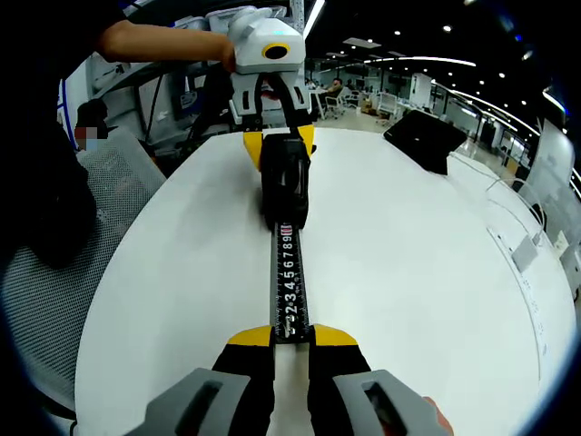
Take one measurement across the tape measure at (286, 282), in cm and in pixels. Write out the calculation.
Actual size ≈ 2.4 cm
Endpoints: (274, 283), (304, 282)
Size in pixels = √((304 - 274)² + (283 - 282)²) = 30 px
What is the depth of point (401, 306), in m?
0.138
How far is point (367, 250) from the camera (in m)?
0.184
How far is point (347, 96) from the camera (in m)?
3.830
